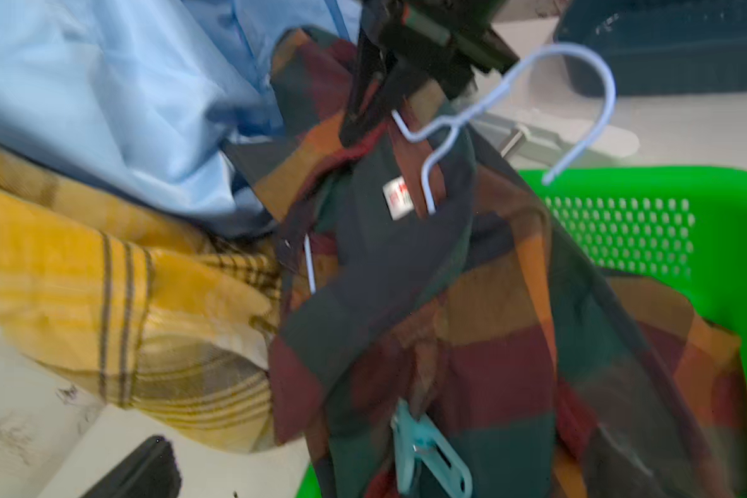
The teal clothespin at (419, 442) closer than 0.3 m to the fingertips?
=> yes
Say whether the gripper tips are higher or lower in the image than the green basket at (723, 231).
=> lower
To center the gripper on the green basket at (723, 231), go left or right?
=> right
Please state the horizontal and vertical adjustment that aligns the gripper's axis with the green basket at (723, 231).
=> right by 0.219 m, down by 0.044 m
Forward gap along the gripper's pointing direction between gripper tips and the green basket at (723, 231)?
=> about 0.176 m
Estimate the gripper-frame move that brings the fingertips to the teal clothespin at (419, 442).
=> right by 0.019 m, down by 0.102 m, forward by 0.079 m
